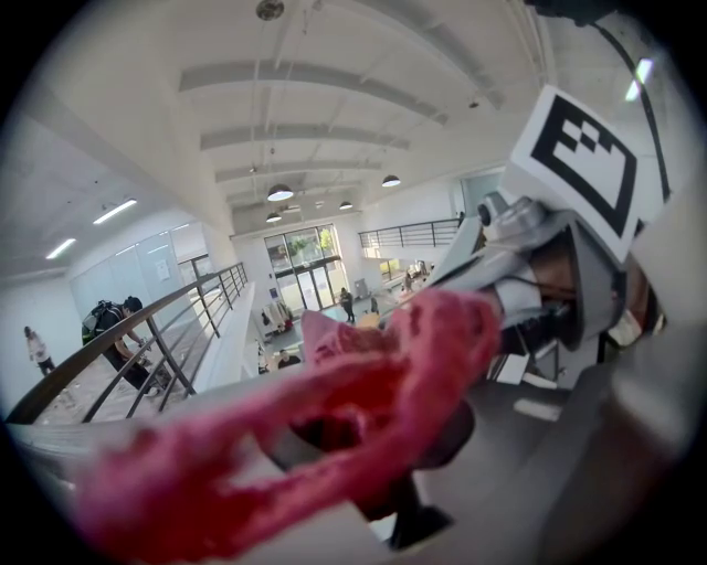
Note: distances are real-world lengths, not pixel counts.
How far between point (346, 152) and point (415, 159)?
2.12 meters

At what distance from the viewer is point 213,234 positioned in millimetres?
3498

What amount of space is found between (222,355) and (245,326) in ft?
4.57

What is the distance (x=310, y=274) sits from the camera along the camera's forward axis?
7686mm

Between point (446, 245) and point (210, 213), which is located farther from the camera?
point (446, 245)

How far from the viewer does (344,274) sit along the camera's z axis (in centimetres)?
842.4

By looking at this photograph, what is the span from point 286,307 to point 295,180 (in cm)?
504.0

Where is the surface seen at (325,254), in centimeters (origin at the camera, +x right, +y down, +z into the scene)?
(-149.3, -97.0, 792.0)

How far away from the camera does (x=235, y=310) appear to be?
2949 mm

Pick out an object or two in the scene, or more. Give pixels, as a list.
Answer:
- cloth [363,374]

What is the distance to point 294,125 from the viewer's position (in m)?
2.60

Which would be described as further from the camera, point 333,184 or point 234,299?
point 333,184

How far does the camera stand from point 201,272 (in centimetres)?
522.1

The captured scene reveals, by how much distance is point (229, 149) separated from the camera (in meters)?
2.47

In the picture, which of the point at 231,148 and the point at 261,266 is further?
the point at 261,266

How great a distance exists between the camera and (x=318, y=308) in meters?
8.09

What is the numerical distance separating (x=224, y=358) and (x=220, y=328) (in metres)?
0.83

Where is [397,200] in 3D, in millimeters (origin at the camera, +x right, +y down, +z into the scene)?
(1517, -2745, 5745)
